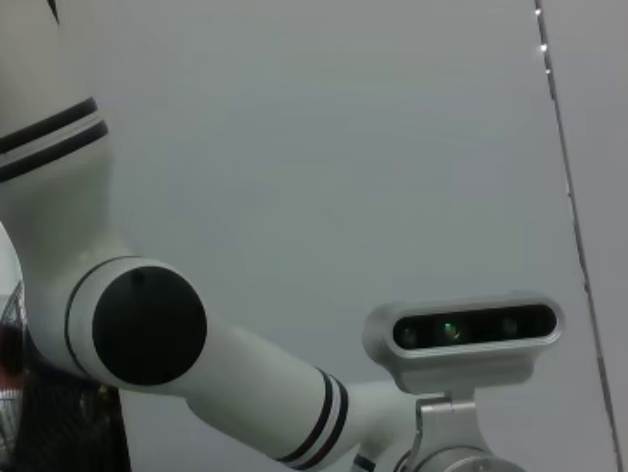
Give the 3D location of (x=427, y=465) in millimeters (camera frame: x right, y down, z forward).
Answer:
(58, 118, 543)

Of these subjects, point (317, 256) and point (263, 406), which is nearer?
point (263, 406)

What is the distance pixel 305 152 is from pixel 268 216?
0.062 m

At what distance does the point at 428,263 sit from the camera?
87.6 cm

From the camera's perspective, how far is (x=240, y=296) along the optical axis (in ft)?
2.898

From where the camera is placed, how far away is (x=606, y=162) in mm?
868

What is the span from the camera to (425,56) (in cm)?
88.1

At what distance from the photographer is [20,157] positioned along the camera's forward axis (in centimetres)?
51.1

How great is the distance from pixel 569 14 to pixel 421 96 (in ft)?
0.446

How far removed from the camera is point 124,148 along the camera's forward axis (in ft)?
2.922

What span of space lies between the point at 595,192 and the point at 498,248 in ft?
0.296

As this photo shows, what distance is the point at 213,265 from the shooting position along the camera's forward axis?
88.5cm

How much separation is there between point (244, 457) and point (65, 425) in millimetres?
2549

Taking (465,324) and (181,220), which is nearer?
(465,324)

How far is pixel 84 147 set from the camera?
1.726 ft

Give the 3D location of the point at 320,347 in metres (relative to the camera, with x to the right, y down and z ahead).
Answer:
(0.006, 0.093, 0.880)

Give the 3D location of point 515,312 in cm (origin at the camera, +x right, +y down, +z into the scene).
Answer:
(10.0, 3.8, 52.6)

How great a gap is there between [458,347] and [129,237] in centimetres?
43.6

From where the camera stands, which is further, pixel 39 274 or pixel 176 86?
pixel 176 86

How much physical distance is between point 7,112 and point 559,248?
0.509 m

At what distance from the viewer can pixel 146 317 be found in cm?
51.1
